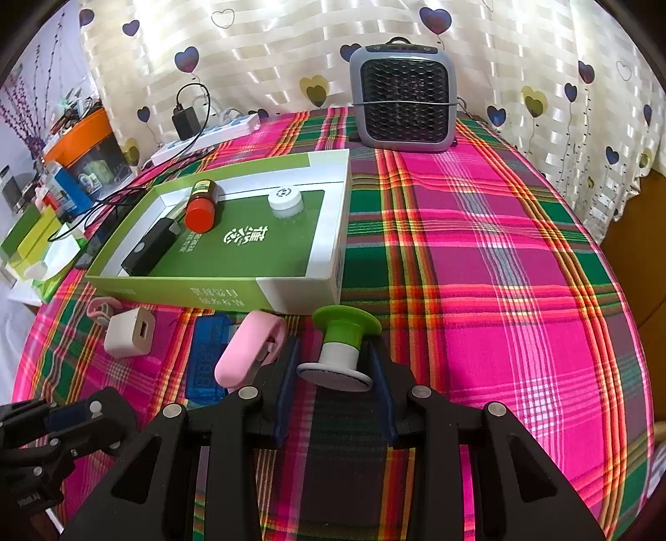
Is it false that the green-topped white spool is closer to the camera than the red-capped bottle at (202, 205)?
Answer: No
Which of the red-capped bottle at (202, 205) or the grey heater does not have the other one to its left, from the camera's view?
Answer: The red-capped bottle
Nudge the red-capped bottle at (202, 205) a little rightward in the picture: are the green-topped white spool and the red-capped bottle at (202, 205) then closer together or further apart?
Answer: Closer together
If the image is revealed gradually from the bottom up, which of the red-capped bottle at (202, 205) or the green-topped white spool appears first?
Answer: The green-topped white spool
